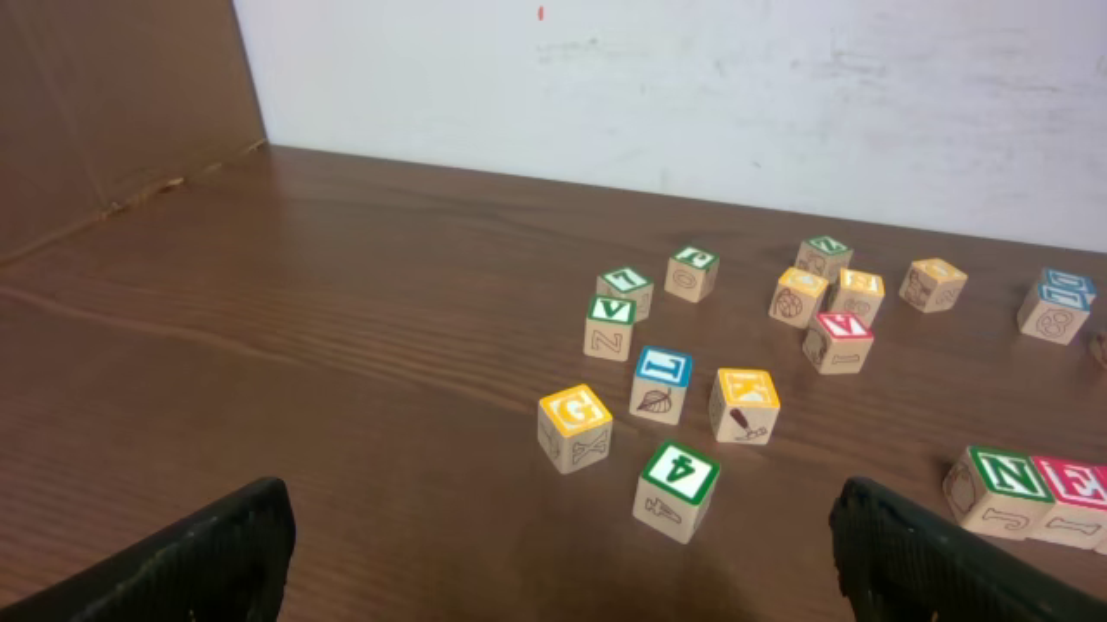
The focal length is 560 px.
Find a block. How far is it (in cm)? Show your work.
Location: (678, 477)
Edges: (656, 528), (695, 451)
Span in pixels = √((695 - 656)² + (528 - 451)²) = 86 px
Real span ≈ 4.1 cm
Distance from the camera = focal length × real span / span in pixels = 560 × 4.1 / 86 = 26.7 cm
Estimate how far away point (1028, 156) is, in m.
0.506
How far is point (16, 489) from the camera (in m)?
0.277
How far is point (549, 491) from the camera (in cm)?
28.8
